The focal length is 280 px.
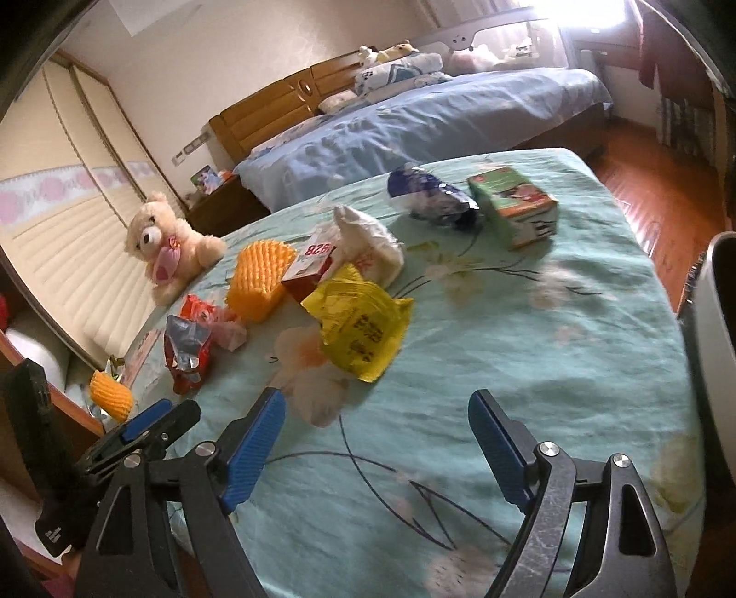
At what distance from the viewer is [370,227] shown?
0.639ft

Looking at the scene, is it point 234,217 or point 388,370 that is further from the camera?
point 234,217

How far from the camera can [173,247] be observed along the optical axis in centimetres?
41.3

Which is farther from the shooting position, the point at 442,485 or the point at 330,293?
the point at 330,293

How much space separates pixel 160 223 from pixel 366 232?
0.458m

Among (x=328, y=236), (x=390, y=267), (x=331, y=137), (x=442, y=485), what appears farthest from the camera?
(x=331, y=137)

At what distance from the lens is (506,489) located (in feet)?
0.233

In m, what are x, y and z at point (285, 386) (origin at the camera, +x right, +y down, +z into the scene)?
(-0.064, 0.052, 0.198)

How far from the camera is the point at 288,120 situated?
1933mm

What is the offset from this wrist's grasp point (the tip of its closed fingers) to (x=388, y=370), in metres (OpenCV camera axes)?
(0.009, -0.003, 0.043)

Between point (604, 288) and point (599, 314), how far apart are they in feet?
0.076

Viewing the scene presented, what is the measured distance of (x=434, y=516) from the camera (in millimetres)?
104

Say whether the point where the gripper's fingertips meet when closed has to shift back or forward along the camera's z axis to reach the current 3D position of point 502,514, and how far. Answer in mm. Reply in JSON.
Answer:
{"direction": "back", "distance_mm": 38}

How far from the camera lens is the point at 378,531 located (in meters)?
0.108

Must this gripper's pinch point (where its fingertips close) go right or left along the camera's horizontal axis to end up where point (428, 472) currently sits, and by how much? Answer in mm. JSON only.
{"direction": "right", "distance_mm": 26}

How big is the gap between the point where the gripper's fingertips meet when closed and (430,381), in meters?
0.041

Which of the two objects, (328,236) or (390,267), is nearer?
(390,267)

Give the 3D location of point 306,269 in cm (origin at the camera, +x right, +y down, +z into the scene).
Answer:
(-5.7, -4.0, 23.8)

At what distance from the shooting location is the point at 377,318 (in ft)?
0.538

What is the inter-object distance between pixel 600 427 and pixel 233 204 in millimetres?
2349

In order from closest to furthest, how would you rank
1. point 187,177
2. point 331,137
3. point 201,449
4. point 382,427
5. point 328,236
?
point 201,449
point 382,427
point 328,236
point 331,137
point 187,177

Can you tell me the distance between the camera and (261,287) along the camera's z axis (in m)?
0.240

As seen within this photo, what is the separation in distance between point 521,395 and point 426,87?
72.52 inches

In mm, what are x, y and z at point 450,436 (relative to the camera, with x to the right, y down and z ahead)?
(39, 60, 129)

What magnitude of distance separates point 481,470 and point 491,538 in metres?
0.035

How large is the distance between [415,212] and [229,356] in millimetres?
227

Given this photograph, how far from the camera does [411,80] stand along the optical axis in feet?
4.192
